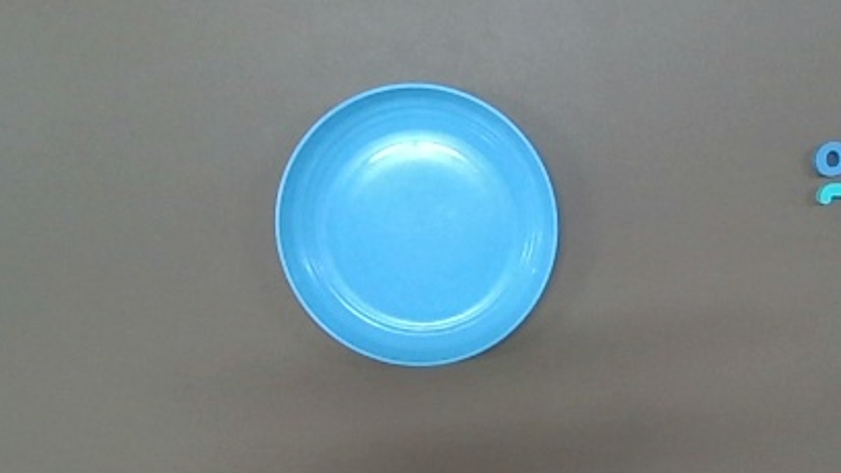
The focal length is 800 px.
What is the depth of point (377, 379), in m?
0.606
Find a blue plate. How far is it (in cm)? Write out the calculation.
Position in the image: (418, 227)
Edge pixels: (276, 226), (558, 226)
Apparent size = 558 - 276 = 282 px
Real size ~ 19.8 cm
Distance = focal length * real size / apparent size = 800 * 19.8 / 282 = 56.2 cm
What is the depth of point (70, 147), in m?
0.566
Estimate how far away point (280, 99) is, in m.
0.561
